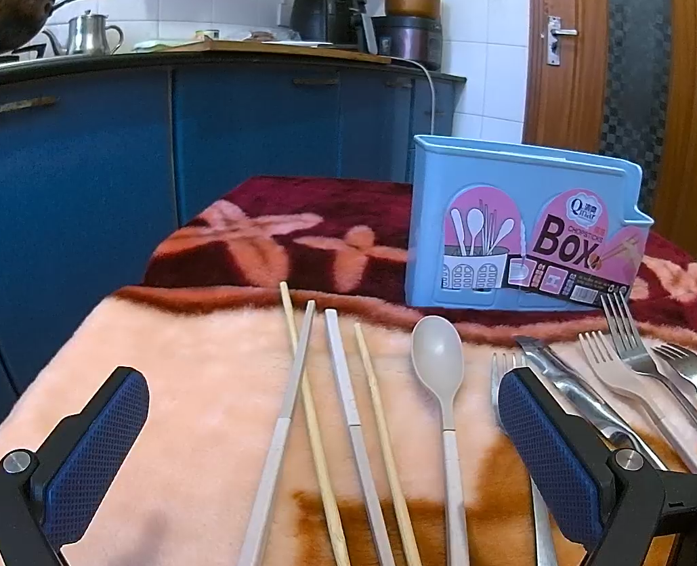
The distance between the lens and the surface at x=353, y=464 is 0.160 meters.
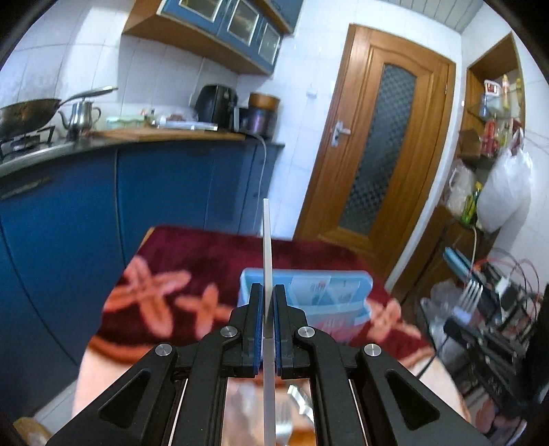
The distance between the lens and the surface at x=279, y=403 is 0.194 meters.
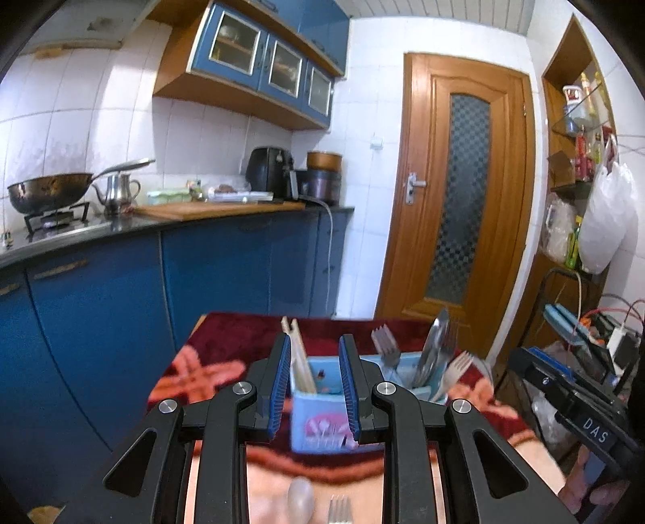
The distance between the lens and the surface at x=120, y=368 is 0.483 meters.
